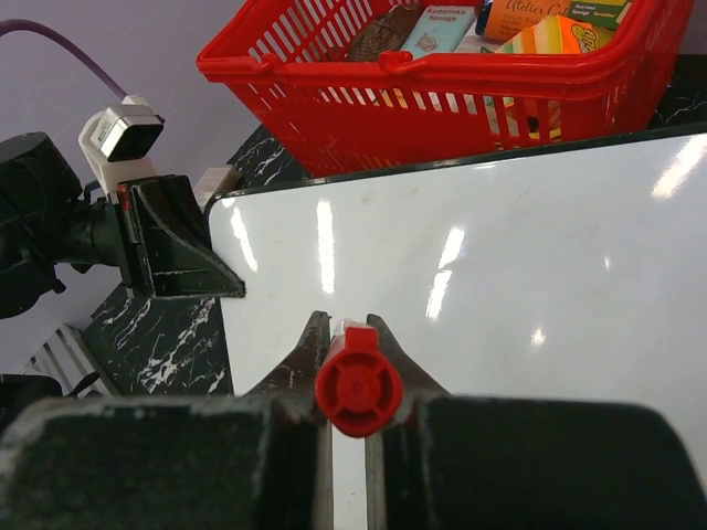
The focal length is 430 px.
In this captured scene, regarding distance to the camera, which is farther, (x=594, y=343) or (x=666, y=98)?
(x=666, y=98)

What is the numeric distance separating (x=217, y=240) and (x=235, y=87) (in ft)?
0.734

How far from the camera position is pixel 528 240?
0.847 feet

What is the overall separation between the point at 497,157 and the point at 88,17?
26.37 inches

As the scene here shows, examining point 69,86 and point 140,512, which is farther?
point 69,86

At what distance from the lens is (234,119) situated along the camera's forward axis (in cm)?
83.2

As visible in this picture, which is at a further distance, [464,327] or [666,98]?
[666,98]

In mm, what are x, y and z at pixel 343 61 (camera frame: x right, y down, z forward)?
(-22, -301, 622)

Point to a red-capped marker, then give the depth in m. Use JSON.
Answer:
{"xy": [359, 391], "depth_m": 0.067}

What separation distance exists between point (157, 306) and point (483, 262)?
1.847ft

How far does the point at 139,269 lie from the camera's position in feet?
1.199

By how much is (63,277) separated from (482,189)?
0.728m

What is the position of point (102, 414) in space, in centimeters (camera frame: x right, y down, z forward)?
(-2.2, 1.3, 3.7)

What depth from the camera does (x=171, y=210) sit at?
37.3cm

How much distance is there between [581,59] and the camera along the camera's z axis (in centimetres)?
23.1

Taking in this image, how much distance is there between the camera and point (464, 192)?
27.3 cm

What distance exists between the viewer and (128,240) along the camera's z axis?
1.165ft

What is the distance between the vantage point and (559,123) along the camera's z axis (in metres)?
0.291
